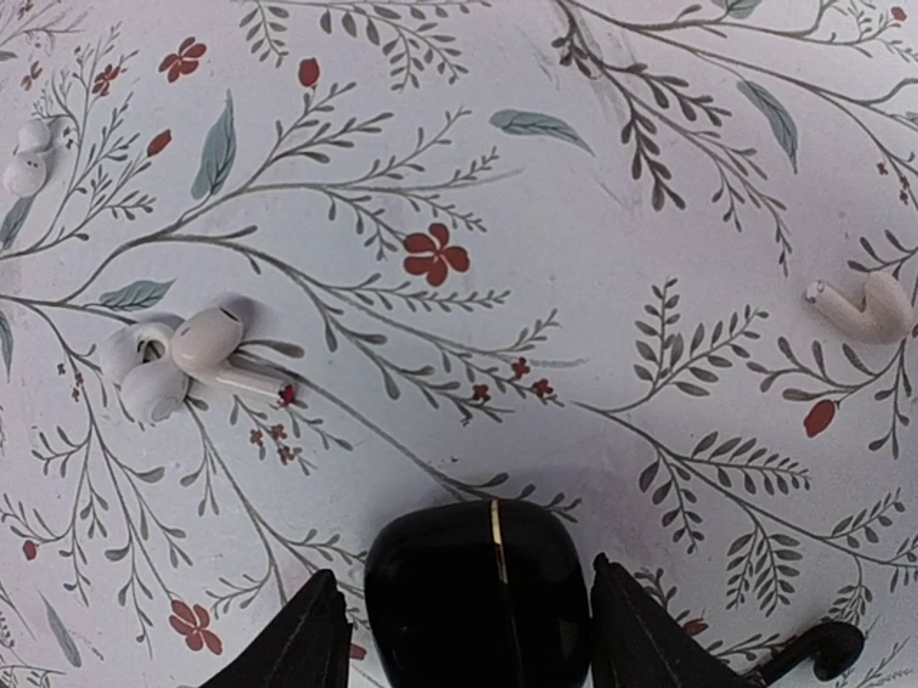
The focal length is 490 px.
Q: Sideways, where's the earbud at (884, 321) compared to the fingertips, in cm? No need to be exact. Return JSON. Use signs: + is right.
A: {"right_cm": 11}
Q: If the hand keeps moving straight where it points, how far until the fingertips are level with the earbud at (884, 321), in cm? No need to be exact. Return JSON.
A: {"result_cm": 2}
Q: Sideways and up-down adjustment to point the claw at the glossy black charging case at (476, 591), in cm? No need to be exact. Return JSON. Positive means right and up.
A: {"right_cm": 0, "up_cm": 1}
Q: wrist view, how much up or down to line the jaws with the earbud at (884, 321), in cm? No need to be exact. Return JSON. Count up as positive.
A: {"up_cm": 5}
Q: Report the depth value at the glossy black charging case. In cm, please. No need to be exact. Return JSON.
A: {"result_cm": 8}
